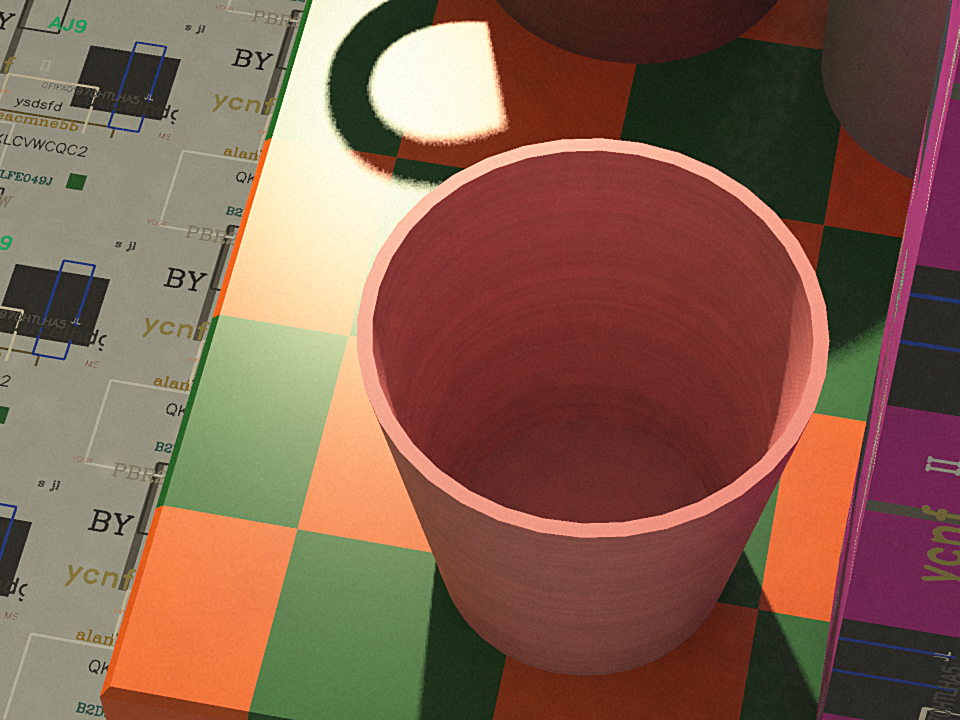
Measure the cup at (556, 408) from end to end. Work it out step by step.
True size ≈ 10.9 cm
Edge pixels: (456, 606), (685, 156)
Size in the image = √((685 - 456)² + (606 - 156)²) = 505 px
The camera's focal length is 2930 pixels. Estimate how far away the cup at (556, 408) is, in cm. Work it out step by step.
Depth = focal length × true size / size in the image = 2930 × 10.9 / 505 = 63.2 cm
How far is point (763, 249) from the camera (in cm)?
58.5
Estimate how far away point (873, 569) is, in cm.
51.4
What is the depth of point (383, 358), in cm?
57.7
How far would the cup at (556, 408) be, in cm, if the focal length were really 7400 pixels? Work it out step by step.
Depth = focal length × true size / size in the image = 7400 × 10.9 / 505 = 159.7 cm
